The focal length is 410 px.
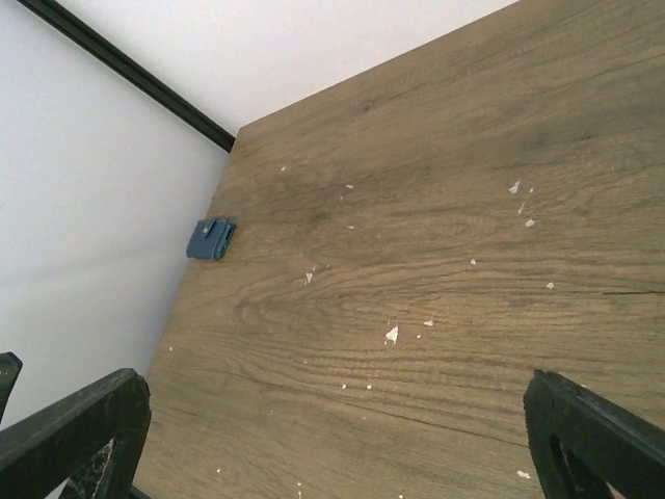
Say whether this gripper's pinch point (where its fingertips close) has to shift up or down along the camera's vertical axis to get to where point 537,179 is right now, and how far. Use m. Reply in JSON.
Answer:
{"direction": "up", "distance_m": 0.103}

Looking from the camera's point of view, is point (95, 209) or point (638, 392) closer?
point (638, 392)

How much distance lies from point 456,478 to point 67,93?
83.6 centimetres

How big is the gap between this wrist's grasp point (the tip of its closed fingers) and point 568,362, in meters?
0.29

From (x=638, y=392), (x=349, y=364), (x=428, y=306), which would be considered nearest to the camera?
(x=638, y=392)

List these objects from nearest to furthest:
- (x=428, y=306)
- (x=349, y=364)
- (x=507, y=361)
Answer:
(x=507, y=361) < (x=428, y=306) < (x=349, y=364)

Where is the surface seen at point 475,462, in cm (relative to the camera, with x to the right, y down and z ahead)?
(11.7, 17.2, 32.5)

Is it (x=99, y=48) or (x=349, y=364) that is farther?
(x=99, y=48)

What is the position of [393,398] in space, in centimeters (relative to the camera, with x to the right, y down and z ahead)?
(6.1, 14.6, 39.5)

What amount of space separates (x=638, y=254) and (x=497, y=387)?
153mm

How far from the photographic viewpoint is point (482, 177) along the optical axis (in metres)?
0.44

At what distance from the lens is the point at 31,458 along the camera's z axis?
0.06m

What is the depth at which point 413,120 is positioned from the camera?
0.55m

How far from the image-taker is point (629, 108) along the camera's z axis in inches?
14.41

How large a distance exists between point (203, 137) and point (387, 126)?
509 millimetres

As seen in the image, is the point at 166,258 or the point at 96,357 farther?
the point at 166,258

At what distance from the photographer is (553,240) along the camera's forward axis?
0.36m

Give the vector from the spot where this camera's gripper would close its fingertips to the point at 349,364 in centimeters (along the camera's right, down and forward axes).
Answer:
(2.0, 9.2, 35.1)

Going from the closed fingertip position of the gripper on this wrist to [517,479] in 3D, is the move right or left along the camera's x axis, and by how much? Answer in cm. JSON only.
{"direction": "right", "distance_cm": 14.0}

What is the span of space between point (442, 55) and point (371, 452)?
0.52 meters

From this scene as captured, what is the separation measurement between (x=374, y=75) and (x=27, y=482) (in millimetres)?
686

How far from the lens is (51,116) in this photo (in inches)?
27.39

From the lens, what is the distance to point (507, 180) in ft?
1.36

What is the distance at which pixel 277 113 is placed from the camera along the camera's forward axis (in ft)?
2.70

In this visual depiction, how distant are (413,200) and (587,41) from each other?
0.24 metres

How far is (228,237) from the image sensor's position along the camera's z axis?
2.372 ft

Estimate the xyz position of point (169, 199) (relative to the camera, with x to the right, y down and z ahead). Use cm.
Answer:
(-33.6, -10.5, 84.6)
